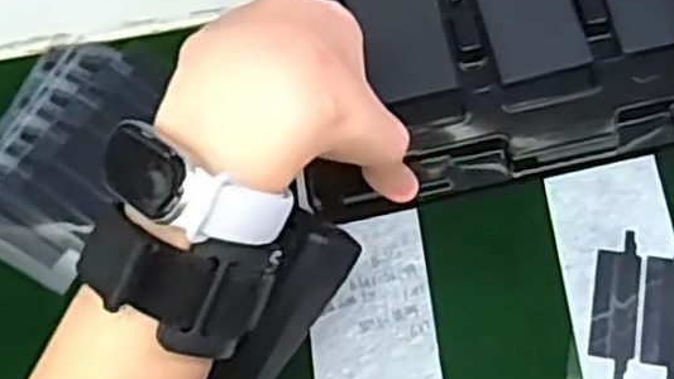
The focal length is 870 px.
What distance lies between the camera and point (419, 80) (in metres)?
0.400

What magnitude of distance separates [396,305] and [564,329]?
0.238 ft

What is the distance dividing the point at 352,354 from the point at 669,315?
0.443ft

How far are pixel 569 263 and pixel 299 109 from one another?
157 millimetres

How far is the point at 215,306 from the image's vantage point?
0.919 ft

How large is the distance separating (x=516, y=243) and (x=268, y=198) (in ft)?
0.463

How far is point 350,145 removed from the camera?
30.0cm

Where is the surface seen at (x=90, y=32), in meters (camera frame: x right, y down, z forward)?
(-0.120, -0.079, 0.455)

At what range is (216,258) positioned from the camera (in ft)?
0.907

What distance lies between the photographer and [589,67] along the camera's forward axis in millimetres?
382

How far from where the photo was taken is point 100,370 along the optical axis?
28.7 centimetres

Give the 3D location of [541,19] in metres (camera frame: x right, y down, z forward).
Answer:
(0.095, -0.079, 0.392)

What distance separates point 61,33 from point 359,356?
0.223 meters

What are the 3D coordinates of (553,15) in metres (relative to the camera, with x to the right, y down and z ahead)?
(0.101, -0.081, 0.392)

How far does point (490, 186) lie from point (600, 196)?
5.0cm

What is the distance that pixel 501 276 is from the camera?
0.375m

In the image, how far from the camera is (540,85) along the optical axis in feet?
1.255

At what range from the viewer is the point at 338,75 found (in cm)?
29.9
